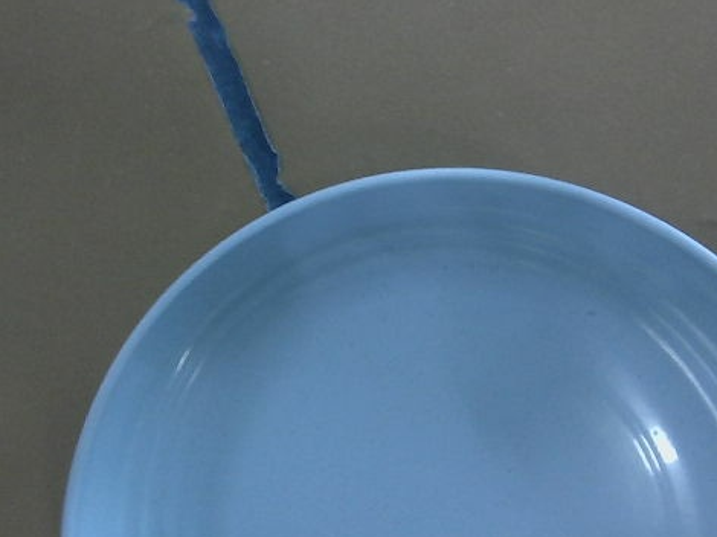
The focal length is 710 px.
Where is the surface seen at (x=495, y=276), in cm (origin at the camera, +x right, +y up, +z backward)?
(3.7, -0.2, -19.2)

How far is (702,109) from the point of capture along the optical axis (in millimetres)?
193

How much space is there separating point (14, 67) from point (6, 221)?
0.048 meters

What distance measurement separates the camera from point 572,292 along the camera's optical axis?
190 mm

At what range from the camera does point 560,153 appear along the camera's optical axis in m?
0.196

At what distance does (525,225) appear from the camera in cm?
18.4

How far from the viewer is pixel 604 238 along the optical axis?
0.586 ft

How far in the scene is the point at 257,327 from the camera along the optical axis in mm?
196

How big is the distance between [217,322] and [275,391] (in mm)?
26

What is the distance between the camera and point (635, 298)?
0.186 meters

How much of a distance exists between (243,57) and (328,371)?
0.095 meters

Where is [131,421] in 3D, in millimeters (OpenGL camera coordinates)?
(-61, -41, -188)

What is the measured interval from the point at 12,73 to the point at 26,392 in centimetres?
9.8

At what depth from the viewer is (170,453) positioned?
19.6 centimetres

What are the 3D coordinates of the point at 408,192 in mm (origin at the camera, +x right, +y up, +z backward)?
(13, 19, -181)

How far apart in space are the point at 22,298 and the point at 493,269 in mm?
141

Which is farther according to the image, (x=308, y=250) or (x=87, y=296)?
(x=87, y=296)

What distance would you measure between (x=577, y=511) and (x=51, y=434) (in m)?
0.153

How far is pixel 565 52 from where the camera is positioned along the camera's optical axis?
19.6cm
